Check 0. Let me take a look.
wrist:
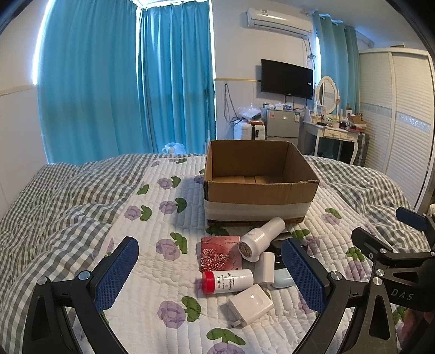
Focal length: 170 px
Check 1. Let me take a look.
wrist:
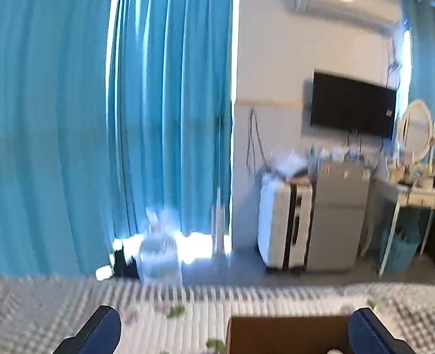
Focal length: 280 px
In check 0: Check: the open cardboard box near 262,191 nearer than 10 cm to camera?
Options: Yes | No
No
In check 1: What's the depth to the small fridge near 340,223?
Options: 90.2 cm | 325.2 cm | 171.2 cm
171.2 cm
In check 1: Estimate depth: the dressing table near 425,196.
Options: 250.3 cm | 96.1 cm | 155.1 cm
155.1 cm
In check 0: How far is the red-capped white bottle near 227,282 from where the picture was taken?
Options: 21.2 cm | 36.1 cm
21.2 cm
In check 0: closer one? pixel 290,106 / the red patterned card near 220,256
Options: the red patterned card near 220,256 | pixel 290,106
the red patterned card near 220,256
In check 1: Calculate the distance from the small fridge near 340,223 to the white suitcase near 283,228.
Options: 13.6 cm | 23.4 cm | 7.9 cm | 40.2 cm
40.2 cm
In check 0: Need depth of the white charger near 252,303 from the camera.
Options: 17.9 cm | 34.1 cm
17.9 cm
